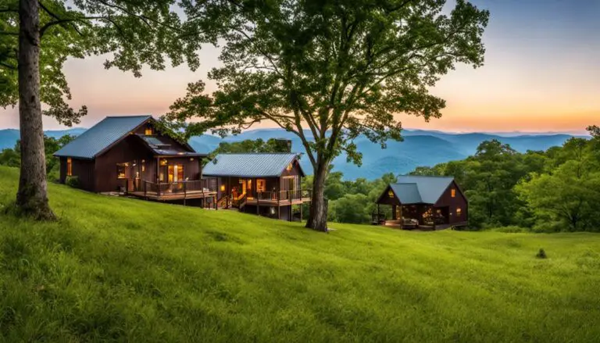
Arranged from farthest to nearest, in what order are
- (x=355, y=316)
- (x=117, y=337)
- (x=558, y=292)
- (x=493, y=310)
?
(x=558, y=292), (x=493, y=310), (x=355, y=316), (x=117, y=337)

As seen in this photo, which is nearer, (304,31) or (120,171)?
(304,31)

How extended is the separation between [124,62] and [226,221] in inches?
373

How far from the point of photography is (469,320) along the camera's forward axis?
7.48 m

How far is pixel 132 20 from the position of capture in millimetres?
13516

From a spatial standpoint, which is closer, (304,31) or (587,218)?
(304,31)

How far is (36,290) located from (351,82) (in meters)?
19.6

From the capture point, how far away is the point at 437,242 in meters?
29.0

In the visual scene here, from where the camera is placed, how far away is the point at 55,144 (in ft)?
128

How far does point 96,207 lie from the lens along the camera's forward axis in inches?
601

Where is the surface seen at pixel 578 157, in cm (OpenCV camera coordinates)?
(3405, -172, 4362)

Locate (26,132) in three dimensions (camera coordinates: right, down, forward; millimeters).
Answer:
(-7283, -1039, 9492)

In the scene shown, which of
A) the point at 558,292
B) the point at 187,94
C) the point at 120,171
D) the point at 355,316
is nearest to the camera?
the point at 355,316

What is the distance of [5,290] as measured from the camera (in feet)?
16.7

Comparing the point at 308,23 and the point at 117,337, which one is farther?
the point at 308,23

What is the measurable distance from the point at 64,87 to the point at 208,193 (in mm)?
16296

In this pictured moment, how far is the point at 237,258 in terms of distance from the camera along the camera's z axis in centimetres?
1025

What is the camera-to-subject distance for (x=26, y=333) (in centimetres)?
429

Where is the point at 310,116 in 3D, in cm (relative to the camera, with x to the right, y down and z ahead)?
(70, -362, 2361)

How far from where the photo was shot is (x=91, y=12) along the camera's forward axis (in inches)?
534

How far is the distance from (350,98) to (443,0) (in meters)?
7.19

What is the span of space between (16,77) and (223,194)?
26.4 m

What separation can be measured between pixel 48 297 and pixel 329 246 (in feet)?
43.3
